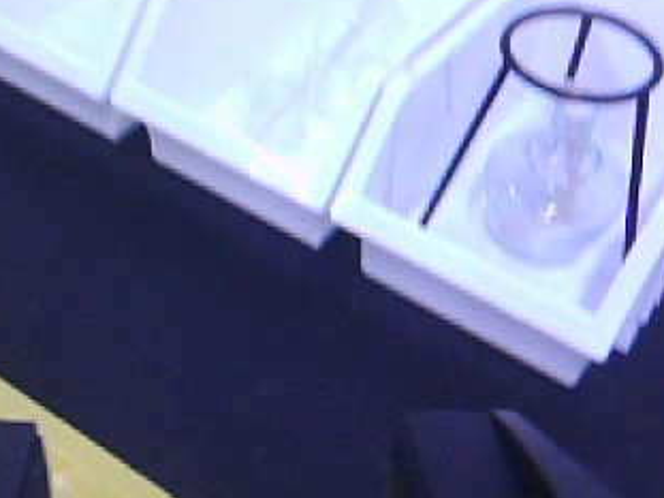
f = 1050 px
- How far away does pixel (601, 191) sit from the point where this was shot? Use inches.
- 23.7 inches
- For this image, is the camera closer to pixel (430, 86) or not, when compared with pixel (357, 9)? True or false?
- true
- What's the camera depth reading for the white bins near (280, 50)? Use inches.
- 28.8 inches
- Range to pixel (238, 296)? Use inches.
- 23.4 inches
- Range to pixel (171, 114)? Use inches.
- 23.9 inches
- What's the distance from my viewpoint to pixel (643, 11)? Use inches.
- 25.8 inches
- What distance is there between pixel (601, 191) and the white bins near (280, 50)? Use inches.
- 9.7 inches
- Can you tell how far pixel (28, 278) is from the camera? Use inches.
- 23.2 inches
